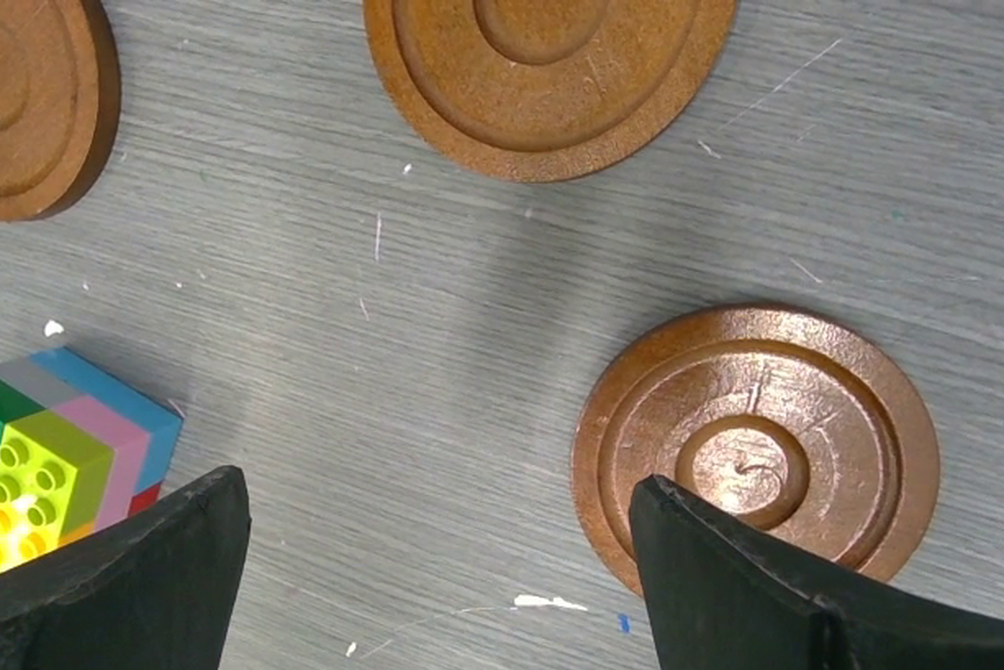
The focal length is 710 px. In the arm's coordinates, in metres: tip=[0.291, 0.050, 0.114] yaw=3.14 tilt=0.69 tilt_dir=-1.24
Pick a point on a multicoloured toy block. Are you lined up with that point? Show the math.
Multicoloured toy block: at (48, 446)
Going straight down, the gripper lands at: (520, 387)
Gap right in the image ≈ -0.154 m
Gap up in the image ≈ -0.018 m
Image right, in the arm's axes = (cos(yaw), sin(yaw)) = (cos(3.14), sin(3.14)) = (-1.000, 0.002)
Image up, in the arm's axes = (-sin(yaw), cos(yaw)) = (-0.002, -1.000)
Move = gap right × image right + gap up × image up = -0.154 × (-1.000, 0.002) + (-0.018) × (-0.002, -1.000) = (0.154, 0.018) m
Target = tip + move = (0.291, 0.050) + (0.154, 0.018) = (0.445, 0.068) m
Distance to move = √(0.154² + 0.018²) = 0.155 m
Lined up (within 0.02 m)? 0.155 ≥ 0.02, so no
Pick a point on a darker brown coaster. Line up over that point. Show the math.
Darker brown coaster: at (752, 402)
Going straight down, the gripper lands at: (520, 387)
Gap right in the image ≈ 0.075 m
Gap up in the image ≈ 0.002 m
Image right, in the arm's axes = (cos(yaw), sin(yaw)) = (cos(3.14), sin(3.14)) = (-1.000, 0.002)
Image up, in the arm's axes = (-sin(yaw), cos(yaw)) = (-0.002, -1.000)
Move = gap right × image right + gap up × image up = 0.075 × (-1.000, 0.002) + 0.002 × (-0.002, -1.000) = (-0.075, -0.002) m
Target = tip + move = (0.291, 0.050) + (-0.075, -0.002) = (0.216, 0.048) m
Distance to move = √((-0.075)² + (-0.002)²) = 0.075 m
Lined up before the move (within 0.02 m)? 0.075 ≥ 0.02, so no
